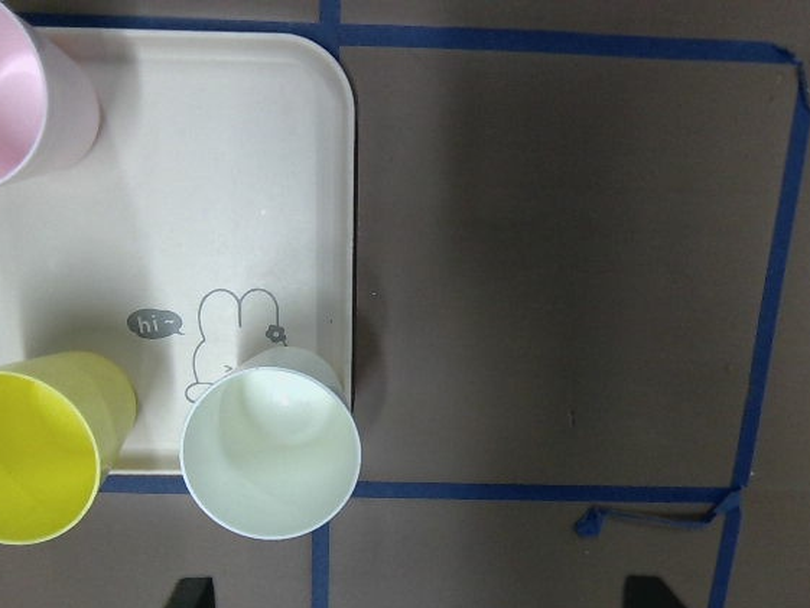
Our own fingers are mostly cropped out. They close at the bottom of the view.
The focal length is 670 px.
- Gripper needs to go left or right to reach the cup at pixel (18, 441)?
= left
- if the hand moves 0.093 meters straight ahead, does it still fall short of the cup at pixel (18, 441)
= Yes.
